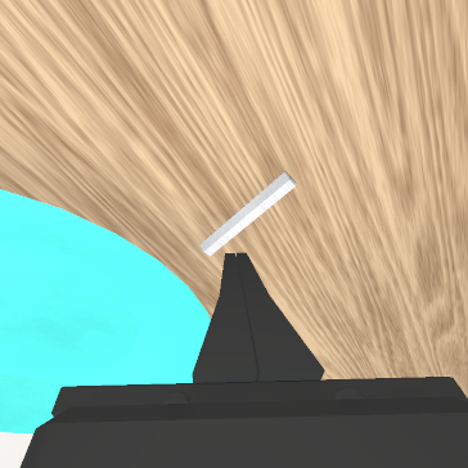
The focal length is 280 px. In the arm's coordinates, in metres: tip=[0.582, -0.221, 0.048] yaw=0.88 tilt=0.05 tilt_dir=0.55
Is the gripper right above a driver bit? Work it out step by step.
Driver bit: at (248, 212)
Spot straight below the gripper: (230, 235)
Offset right in the image: about 0.007 m
Offset up in the image: about 0.011 m
Image right, in the arm's axes = (cos(yaw), sin(yaw)) = (cos(0.88), sin(0.88)) = (0.637, 0.771)
Image up, in the arm's axes = (-sin(yaw), cos(yaw)) = (-0.771, 0.637)
Move = offset right * image right + offset up * image up = 0.007 * (0.637, 0.771) + 0.011 * (-0.771, 0.637) = (-0.004, 0.012) m
Goal = tip + move = (0.582, -0.221) + (-0.004, 0.012) = (0.578, -0.209) m
Length of the move = sqrt((-0.004)^2 + 0.012^2) = 0.013 m
Lined up (within 0.02 m)? 0.013 < 0.02, so yes
